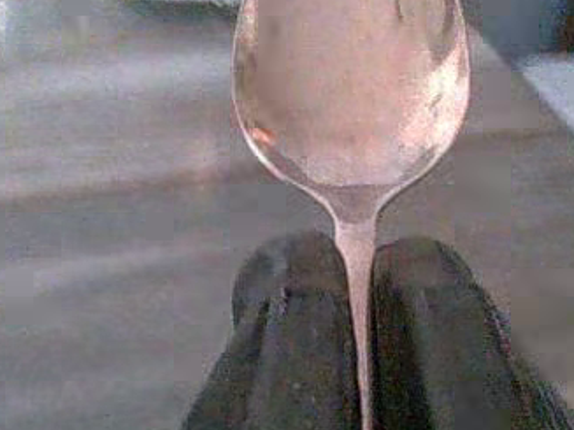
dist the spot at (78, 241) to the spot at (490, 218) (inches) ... 5.8
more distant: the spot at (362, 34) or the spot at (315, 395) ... spot at (362, 34)
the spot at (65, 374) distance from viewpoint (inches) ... 7.6
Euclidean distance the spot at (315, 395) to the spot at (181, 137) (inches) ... 10.0
